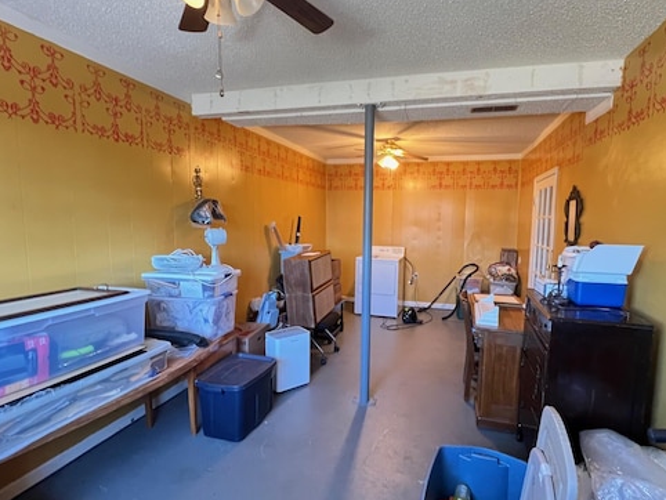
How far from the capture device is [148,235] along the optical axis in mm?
2659

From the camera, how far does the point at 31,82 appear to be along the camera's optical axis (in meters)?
1.99

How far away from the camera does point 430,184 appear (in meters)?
5.30

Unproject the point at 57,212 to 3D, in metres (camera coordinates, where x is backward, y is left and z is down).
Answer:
(-2.10, 1.52, -0.21)

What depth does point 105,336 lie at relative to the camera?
74.7 inches

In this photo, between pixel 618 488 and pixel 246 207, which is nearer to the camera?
pixel 618 488

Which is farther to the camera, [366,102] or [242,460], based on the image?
[366,102]

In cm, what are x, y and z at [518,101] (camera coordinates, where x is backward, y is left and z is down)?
(-226, -128, -101)

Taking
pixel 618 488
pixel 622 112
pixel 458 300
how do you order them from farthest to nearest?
pixel 458 300 > pixel 622 112 > pixel 618 488

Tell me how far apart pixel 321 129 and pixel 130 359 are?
112 inches

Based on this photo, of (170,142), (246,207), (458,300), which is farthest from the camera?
(458,300)

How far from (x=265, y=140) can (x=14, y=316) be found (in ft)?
9.91

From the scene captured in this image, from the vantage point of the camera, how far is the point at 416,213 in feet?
17.8

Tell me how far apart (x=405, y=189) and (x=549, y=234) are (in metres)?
2.61

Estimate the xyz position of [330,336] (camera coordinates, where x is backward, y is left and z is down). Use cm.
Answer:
(-394, 0, 99)

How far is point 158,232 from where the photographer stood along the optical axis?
2737mm

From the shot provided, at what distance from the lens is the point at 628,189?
1.73m

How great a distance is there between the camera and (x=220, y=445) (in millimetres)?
2241

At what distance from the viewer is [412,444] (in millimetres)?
2180

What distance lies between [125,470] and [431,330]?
11.4 feet

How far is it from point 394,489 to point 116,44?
2.97 metres

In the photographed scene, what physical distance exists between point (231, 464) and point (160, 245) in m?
1.63

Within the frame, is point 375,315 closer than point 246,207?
No
